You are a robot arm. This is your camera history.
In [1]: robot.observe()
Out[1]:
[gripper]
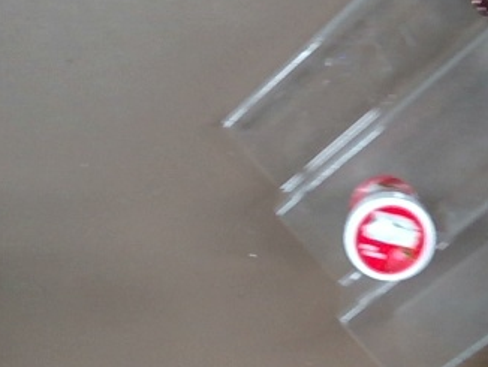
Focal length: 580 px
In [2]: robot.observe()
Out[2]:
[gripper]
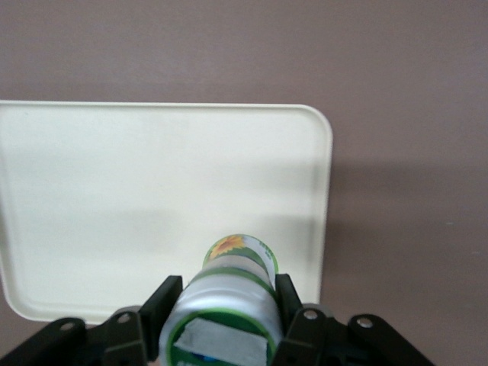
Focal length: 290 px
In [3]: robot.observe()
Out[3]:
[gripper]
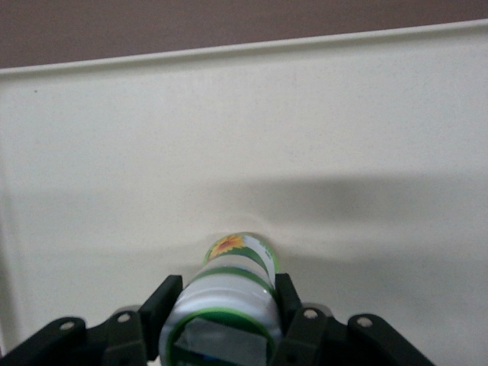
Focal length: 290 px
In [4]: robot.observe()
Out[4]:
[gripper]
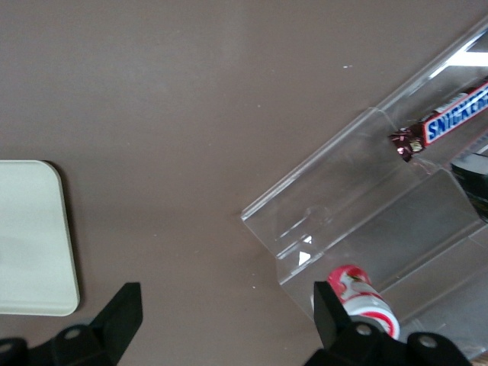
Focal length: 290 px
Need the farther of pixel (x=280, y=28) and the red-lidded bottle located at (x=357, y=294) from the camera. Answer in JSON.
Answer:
{"answer": "pixel (x=280, y=28)"}
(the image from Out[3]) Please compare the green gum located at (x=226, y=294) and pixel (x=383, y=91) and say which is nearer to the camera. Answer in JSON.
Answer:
{"answer": "green gum located at (x=226, y=294)"}
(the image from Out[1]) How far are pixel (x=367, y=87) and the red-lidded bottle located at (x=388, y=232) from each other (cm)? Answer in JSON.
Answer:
{"answer_cm": 19.0}
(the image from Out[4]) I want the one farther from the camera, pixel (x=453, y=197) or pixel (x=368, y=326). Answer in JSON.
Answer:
{"answer": "pixel (x=453, y=197)"}
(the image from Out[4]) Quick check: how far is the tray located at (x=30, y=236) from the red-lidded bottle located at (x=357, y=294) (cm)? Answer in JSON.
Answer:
{"answer_cm": 50.1}
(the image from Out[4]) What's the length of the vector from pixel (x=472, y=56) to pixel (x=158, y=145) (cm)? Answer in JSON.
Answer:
{"answer_cm": 43.2}
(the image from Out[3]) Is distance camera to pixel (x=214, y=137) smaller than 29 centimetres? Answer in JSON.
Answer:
{"answer": true}
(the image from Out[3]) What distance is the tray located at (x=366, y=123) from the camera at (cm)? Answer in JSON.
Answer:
{"answer_cm": 19.1}
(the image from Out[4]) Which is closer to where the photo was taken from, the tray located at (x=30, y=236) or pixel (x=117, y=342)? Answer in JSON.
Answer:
{"answer": "pixel (x=117, y=342)"}
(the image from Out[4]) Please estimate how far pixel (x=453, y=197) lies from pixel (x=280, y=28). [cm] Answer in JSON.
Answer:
{"answer_cm": 33.4}
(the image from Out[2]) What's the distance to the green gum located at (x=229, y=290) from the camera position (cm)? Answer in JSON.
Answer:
{"answer_cm": 12.3}
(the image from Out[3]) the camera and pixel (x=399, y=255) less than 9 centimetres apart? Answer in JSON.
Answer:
{"answer": false}
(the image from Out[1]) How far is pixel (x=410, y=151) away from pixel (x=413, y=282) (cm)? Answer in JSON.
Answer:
{"answer_cm": 12.3}
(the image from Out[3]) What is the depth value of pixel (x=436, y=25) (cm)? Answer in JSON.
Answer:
{"answer_cm": 17.9}
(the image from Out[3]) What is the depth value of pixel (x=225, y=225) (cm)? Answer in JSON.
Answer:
{"answer_cm": 21.0}
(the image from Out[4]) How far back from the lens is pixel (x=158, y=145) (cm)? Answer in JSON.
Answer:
{"answer_cm": 42.7}
